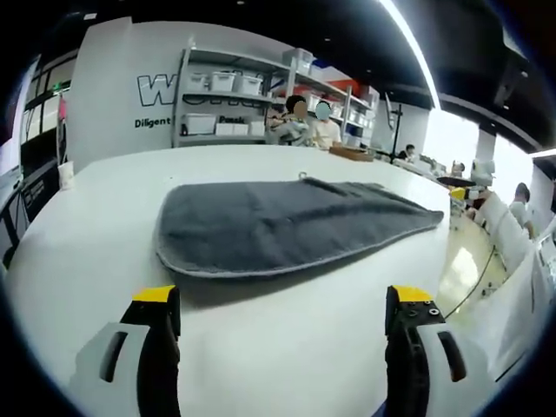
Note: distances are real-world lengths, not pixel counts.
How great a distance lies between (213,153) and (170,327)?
852mm

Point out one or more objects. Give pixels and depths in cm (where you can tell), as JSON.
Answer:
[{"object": "tabletop", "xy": [287, 347], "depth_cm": 12.5}, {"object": "towel", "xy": [287, 225], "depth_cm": 29.6}, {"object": "table", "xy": [105, 191]}]

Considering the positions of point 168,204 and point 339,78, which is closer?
point 168,204

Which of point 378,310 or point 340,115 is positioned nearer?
point 378,310

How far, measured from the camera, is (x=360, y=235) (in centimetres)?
29.7

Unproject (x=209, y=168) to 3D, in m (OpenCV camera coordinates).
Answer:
(-0.232, -0.128, 0.556)

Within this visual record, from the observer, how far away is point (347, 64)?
125.39 inches

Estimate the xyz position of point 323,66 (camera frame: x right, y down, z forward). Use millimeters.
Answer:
(944, -3187, 3156)

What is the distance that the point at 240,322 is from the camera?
14.2 centimetres

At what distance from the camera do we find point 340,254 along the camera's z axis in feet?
0.802

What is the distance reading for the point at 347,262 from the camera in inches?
9.39

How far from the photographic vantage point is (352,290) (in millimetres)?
191

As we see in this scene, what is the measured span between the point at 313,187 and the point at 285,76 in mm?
2994

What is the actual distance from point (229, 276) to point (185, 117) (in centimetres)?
243.3

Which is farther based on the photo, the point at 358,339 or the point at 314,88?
the point at 314,88

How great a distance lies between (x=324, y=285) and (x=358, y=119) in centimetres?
429.0

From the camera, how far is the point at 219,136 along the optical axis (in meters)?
2.093

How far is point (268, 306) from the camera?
164 mm
